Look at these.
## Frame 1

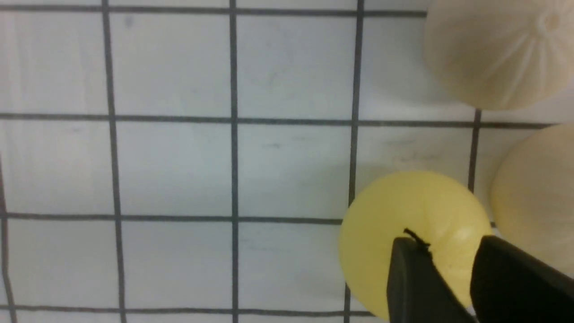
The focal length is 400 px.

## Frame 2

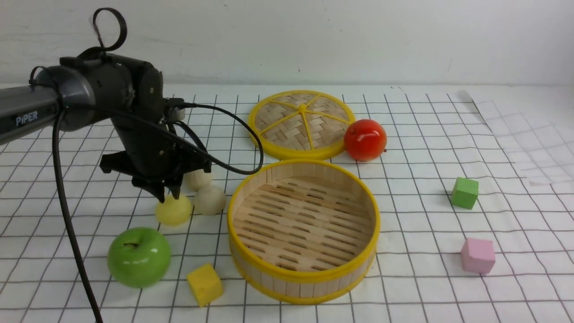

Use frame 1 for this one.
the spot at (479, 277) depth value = 0.11 metres.
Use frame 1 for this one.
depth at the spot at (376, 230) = 0.13 metres.
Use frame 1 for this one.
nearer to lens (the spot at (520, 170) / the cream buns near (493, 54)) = The cream buns near (493, 54).
